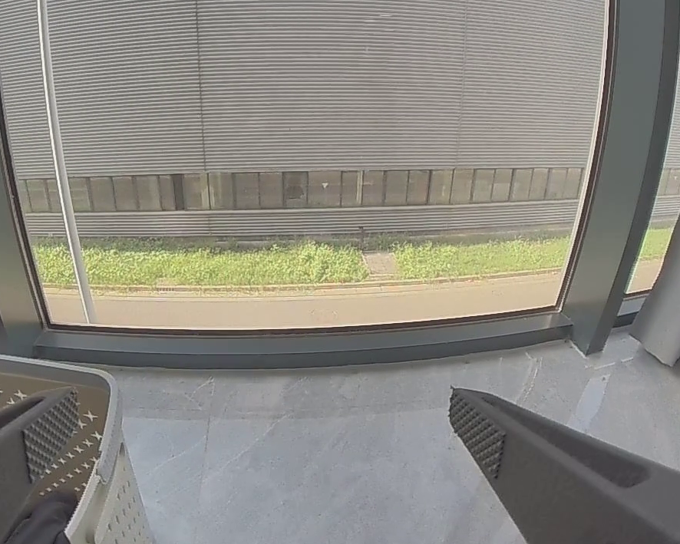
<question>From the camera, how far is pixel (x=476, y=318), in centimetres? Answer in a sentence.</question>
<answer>In camera coordinates, pixel (x=476, y=318) has a depth of 108.5 cm.</answer>
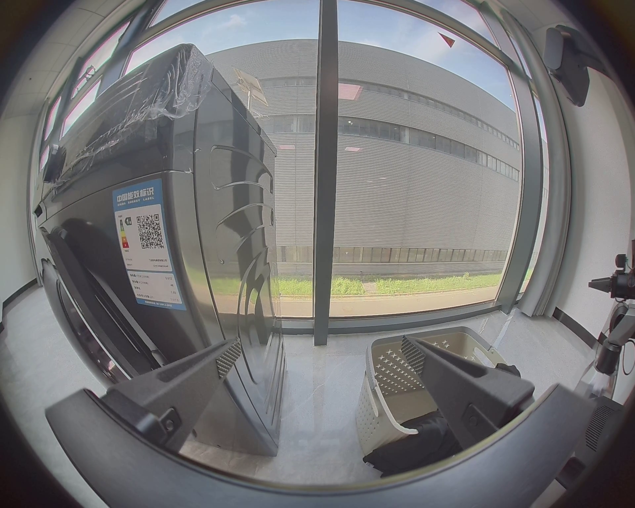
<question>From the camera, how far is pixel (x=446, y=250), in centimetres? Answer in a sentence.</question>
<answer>In camera coordinates, pixel (x=446, y=250) has a depth of 80.6 cm.</answer>
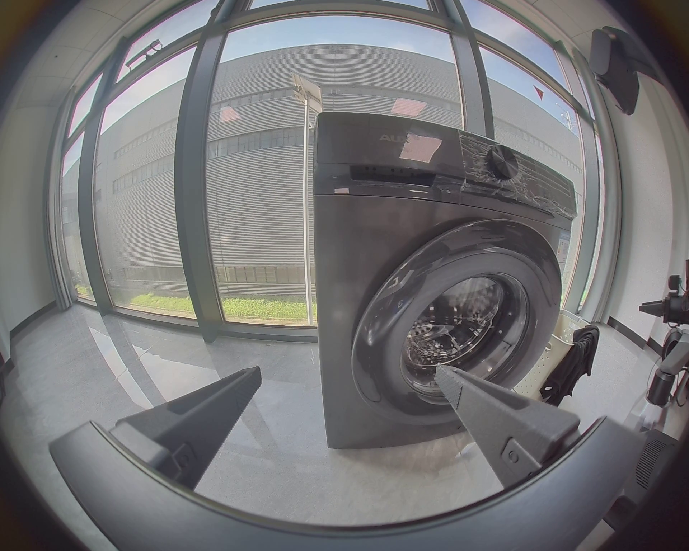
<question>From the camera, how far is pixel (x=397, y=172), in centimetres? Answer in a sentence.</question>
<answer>In camera coordinates, pixel (x=397, y=172) has a depth of 22.3 cm.</answer>
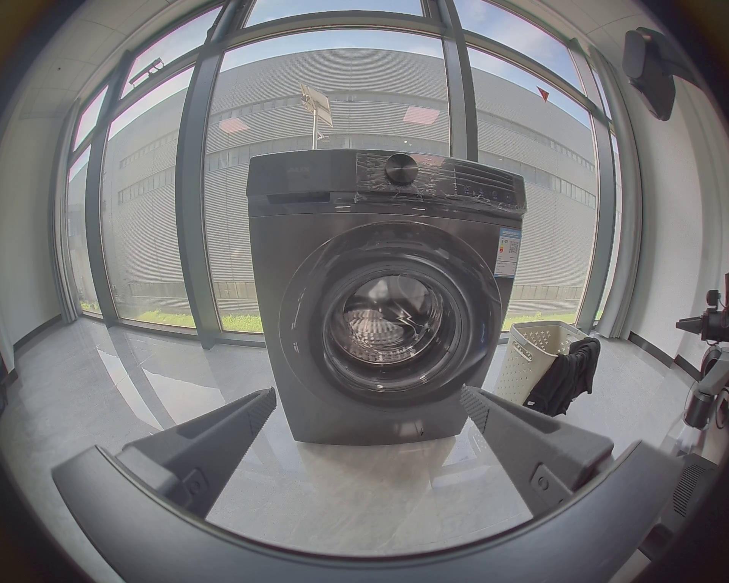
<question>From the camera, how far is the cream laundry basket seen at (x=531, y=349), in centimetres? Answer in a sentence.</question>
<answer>In camera coordinates, the cream laundry basket seen at (x=531, y=349) has a depth of 54.2 cm.</answer>
